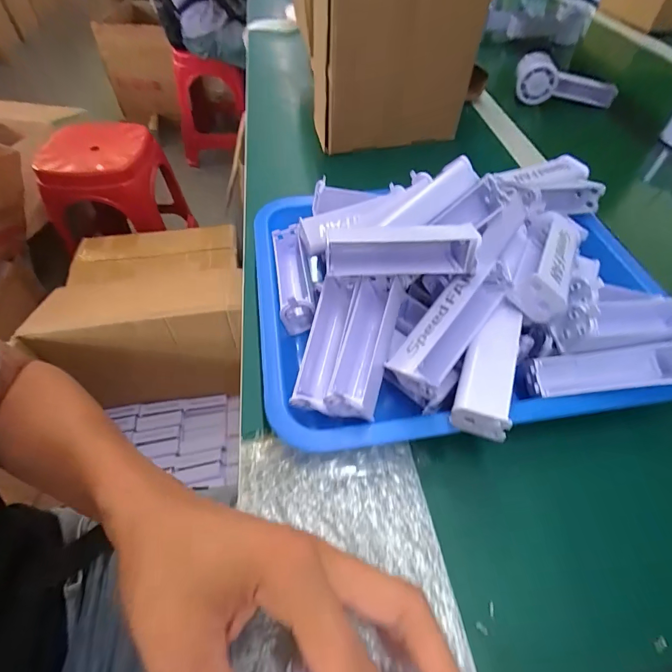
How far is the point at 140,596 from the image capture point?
16.7 cm

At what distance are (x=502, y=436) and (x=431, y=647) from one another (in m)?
0.117

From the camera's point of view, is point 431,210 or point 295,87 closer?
point 431,210

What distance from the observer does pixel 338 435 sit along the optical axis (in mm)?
249

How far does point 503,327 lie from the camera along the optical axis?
26.9cm

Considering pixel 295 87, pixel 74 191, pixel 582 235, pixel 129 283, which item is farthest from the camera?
pixel 74 191

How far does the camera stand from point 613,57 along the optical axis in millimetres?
1018

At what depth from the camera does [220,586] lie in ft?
0.533

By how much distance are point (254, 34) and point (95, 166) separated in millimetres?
571

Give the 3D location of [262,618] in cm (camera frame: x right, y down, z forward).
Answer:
(-4.0, 15.1, 21.9)

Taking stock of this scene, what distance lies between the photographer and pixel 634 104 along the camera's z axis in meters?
1.097

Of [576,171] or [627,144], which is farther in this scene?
[627,144]

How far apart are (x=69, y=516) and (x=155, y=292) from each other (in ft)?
1.656

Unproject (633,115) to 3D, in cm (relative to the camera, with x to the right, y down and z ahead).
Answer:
(85.5, -63.4, 112.8)

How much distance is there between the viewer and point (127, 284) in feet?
2.856

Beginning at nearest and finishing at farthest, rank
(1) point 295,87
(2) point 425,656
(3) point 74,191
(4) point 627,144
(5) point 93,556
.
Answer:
(2) point 425,656
(5) point 93,556
(1) point 295,87
(3) point 74,191
(4) point 627,144

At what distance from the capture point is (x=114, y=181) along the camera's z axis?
1074 mm

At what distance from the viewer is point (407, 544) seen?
9.55 inches

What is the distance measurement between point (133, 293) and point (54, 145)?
649 millimetres

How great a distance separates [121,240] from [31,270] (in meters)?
0.352

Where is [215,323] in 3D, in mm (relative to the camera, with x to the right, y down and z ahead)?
(-237, -24, 777)

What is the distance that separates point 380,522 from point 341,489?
0.031 meters

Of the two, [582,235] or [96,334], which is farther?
[96,334]
